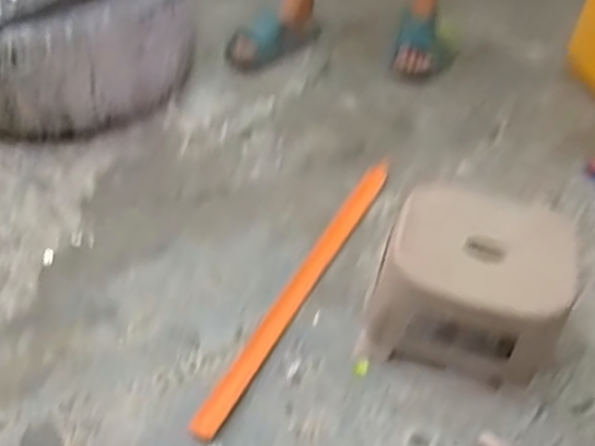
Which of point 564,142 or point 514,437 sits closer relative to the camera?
point 514,437

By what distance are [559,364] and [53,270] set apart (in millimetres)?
842

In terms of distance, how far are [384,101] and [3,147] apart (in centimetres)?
80.8

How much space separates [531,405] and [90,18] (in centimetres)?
98.4

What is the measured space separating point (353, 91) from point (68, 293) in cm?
79.4

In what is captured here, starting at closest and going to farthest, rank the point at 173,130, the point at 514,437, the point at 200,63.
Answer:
the point at 514,437, the point at 173,130, the point at 200,63

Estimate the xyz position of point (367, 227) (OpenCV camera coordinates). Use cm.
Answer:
(12.4, 1.3, 128.2)

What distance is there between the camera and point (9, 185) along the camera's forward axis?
4.210 ft

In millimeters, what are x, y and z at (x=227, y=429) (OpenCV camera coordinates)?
(-103, 301, 953)

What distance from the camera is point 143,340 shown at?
1.05 m

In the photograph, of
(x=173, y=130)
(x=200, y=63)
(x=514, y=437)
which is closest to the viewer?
(x=514, y=437)

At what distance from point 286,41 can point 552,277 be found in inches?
34.20

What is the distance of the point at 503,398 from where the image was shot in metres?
1.04

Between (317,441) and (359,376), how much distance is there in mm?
132

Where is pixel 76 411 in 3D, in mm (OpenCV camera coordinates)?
(-328, 278, 952)

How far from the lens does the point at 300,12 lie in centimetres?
164.1

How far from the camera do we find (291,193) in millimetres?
1339

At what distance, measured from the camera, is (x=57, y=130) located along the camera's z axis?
4.407ft

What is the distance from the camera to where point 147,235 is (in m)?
1.21

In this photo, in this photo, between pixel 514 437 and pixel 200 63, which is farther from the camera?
pixel 200 63

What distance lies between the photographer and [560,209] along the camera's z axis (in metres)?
1.36

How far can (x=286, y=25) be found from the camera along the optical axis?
155.7 cm
